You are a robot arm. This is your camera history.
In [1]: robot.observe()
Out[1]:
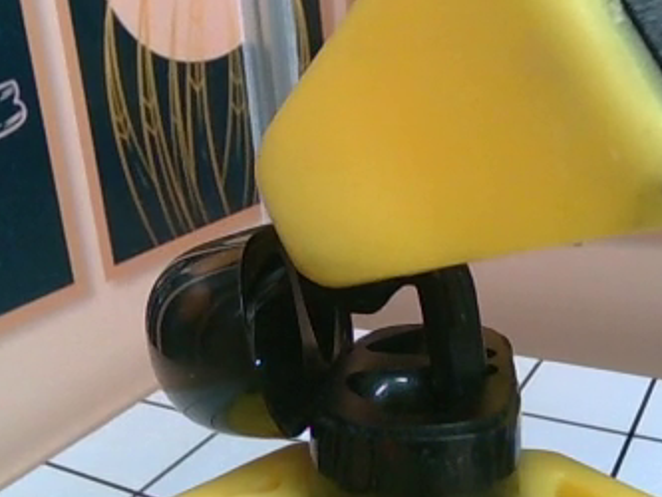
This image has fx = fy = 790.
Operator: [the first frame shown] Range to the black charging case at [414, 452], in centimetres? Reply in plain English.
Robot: About 7.1 centimeters from the camera.
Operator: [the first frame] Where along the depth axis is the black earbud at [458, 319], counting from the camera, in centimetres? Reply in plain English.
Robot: 7.9 centimeters or so.
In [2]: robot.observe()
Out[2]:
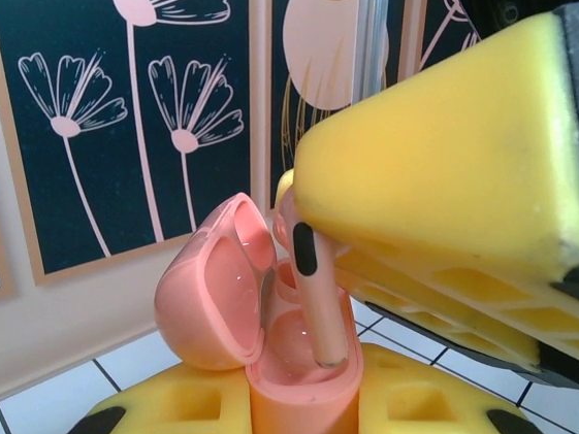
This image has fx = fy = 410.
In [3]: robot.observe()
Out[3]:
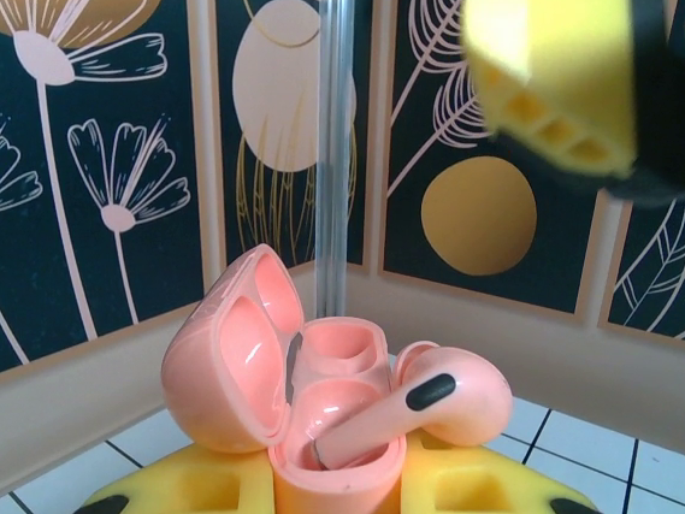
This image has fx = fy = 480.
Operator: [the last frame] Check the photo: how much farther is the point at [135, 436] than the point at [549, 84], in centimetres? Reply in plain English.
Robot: The point at [135, 436] is farther by 41.7 centimeters.
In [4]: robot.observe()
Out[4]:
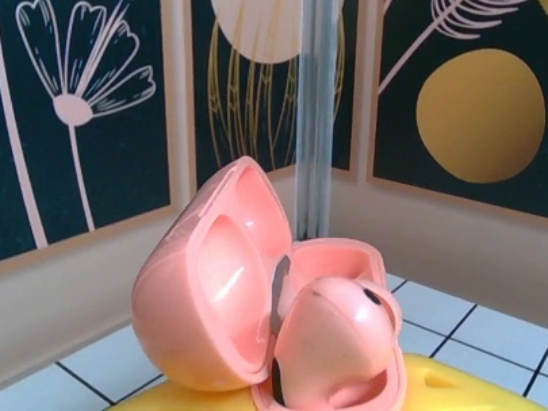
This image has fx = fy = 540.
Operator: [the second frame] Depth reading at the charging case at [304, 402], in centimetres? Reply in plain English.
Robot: Looks like 6.6 centimeters.
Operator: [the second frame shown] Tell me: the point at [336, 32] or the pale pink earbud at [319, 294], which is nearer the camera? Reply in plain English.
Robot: That would be the pale pink earbud at [319, 294].
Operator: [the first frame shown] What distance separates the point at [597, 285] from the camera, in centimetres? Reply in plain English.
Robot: That's 72.6 centimeters.
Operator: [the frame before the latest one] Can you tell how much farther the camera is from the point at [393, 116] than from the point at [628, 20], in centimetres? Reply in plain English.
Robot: Something like 61.7 centimeters.
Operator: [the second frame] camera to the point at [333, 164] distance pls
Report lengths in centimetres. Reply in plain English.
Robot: About 6.1 centimeters.
